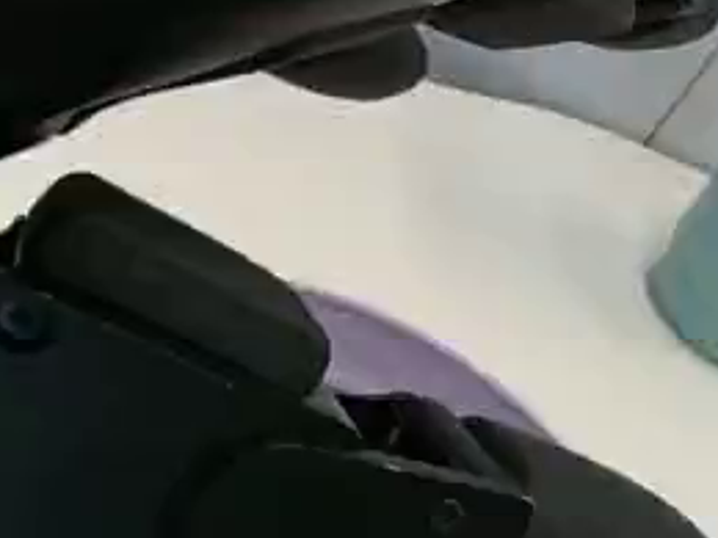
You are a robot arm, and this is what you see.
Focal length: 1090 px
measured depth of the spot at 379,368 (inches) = 12.5
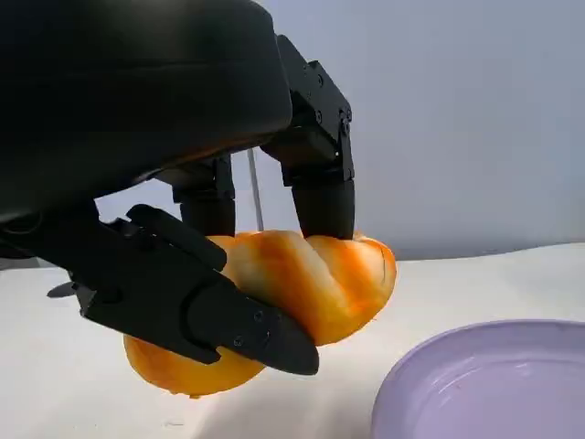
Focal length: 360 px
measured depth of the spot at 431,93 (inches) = 15.5
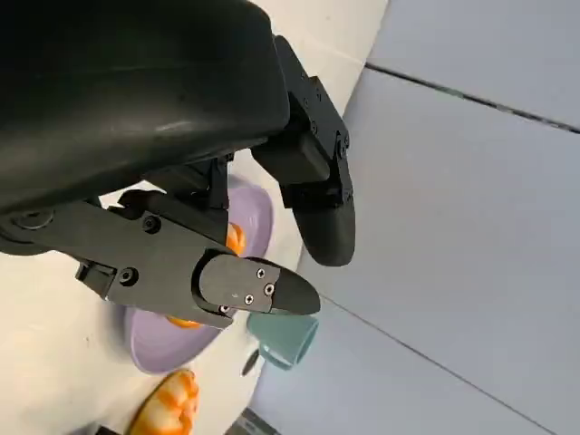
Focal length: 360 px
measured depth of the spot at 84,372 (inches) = 10.9
